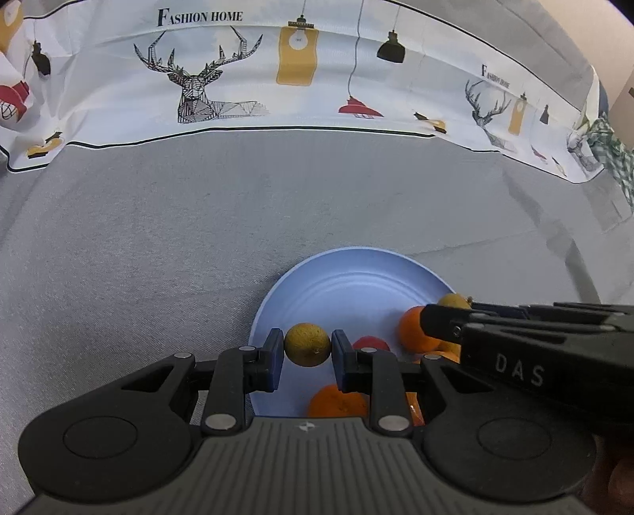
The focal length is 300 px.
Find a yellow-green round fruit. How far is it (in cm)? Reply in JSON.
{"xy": [307, 345], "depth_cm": 14.4}
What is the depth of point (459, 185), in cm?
37.9
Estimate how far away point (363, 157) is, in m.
0.35
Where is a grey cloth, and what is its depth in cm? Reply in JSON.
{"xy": [159, 238], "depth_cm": 23.1}
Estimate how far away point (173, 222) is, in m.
0.24
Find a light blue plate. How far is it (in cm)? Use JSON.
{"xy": [349, 285], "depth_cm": 24.2}
